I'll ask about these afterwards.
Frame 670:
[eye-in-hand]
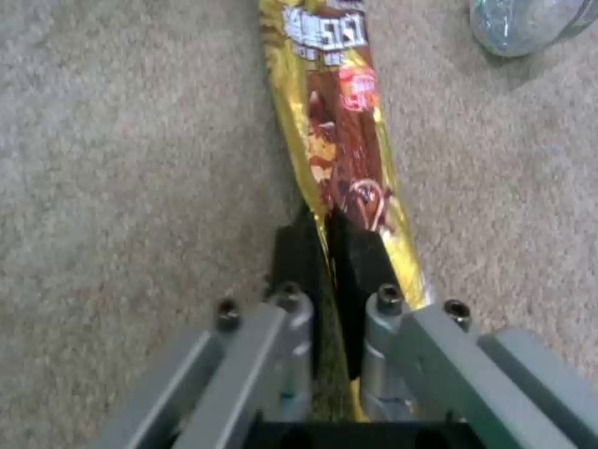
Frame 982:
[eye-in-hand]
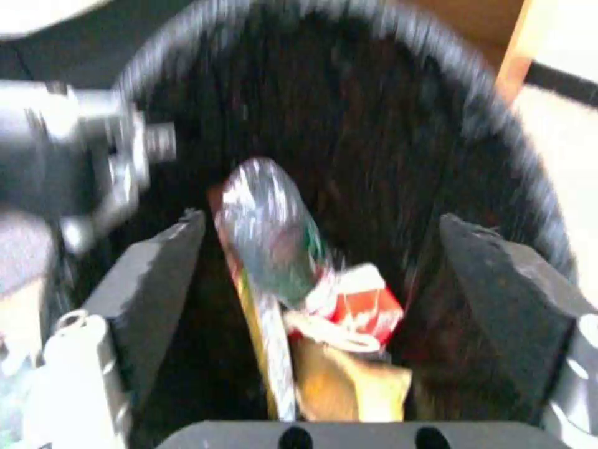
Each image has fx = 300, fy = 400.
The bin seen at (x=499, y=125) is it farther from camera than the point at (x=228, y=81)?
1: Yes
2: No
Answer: 2
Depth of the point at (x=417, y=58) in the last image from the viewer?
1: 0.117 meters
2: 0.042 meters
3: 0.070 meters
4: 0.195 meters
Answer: 4
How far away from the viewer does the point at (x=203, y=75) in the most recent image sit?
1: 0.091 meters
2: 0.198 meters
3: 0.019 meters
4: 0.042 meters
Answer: 2
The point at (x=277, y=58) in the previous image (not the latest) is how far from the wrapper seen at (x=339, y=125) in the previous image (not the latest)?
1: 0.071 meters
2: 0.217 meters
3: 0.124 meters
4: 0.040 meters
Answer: 4
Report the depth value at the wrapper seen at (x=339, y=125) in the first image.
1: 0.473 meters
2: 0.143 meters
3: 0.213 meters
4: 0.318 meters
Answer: 2
